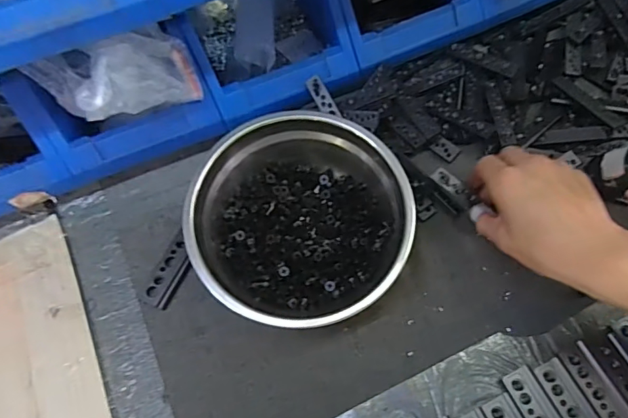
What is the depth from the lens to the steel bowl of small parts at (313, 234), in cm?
42.9
